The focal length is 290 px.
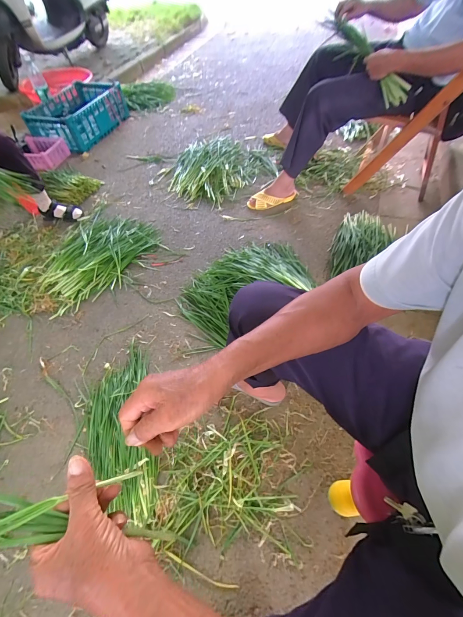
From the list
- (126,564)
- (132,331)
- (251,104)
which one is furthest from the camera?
(251,104)

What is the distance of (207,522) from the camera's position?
683 millimetres

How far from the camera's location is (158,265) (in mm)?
1195

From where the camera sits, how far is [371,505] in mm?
478

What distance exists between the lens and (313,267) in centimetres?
111.6

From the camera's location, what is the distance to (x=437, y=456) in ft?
1.021

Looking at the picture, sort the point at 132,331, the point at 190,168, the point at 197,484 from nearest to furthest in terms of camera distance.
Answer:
the point at 197,484, the point at 132,331, the point at 190,168

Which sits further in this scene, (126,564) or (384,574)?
(384,574)

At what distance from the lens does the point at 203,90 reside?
2190mm

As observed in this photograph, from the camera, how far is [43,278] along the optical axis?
1.180m

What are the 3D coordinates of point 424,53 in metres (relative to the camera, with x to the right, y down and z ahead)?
(0.575, -0.760, 0.850)

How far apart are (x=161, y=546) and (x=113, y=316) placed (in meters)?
0.712

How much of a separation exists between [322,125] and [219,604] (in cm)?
147.1

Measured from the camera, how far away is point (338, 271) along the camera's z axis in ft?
3.526

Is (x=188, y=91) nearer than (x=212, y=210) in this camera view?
No

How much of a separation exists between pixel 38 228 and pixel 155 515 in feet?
4.456

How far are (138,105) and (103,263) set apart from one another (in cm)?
166.4

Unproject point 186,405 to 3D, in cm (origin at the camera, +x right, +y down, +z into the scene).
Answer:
(-4.7, 10.3, 30.4)

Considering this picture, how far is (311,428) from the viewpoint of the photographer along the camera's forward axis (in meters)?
0.786

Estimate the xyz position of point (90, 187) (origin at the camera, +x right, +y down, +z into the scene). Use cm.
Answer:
(-74.9, -64.4, 152.0)

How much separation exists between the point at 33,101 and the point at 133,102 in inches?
27.65

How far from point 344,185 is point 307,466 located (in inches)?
47.69

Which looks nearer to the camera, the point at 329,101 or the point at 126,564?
the point at 126,564
